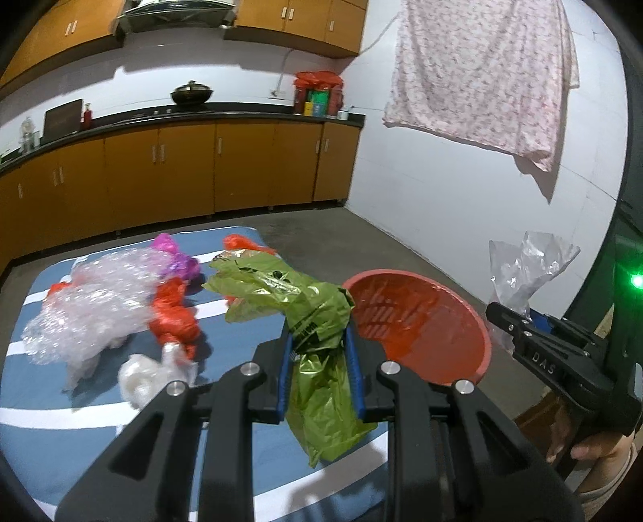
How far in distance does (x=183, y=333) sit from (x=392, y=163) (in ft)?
5.76

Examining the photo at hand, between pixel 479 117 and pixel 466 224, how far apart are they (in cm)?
64.6

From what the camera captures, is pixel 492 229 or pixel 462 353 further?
pixel 492 229

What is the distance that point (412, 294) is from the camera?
0.47m

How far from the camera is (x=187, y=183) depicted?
1366mm

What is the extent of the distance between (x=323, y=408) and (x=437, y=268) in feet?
5.27

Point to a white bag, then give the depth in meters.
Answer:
(149, 374), 0.167 meters

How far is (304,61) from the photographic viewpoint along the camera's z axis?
1.71 m

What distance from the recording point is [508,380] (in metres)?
0.76

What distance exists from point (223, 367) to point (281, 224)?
1.54 m

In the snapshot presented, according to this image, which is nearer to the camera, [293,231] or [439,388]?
[439,388]

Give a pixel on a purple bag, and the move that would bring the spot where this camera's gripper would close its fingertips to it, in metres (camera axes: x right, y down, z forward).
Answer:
[177, 257], offset (-0.210, -0.042, 0.187)

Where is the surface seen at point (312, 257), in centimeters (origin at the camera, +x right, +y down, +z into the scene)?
(-5.0, -2.8, 141.0)

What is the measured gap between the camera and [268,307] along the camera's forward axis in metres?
0.12

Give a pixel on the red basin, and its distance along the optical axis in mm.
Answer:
(450, 353), 398 mm

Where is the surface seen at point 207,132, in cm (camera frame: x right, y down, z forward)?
(-70.1, -80.9, 125.8)

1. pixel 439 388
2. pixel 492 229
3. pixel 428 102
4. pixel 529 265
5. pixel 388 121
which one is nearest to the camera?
pixel 439 388

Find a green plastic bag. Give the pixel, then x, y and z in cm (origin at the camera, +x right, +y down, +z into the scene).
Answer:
[281, 293], at (-1.9, 1.5, 11.8)

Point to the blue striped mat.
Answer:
[60,438]

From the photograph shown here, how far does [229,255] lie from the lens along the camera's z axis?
0.15 meters

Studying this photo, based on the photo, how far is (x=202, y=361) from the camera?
242 millimetres

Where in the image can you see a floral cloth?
(482, 72)

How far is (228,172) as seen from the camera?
4.875 ft
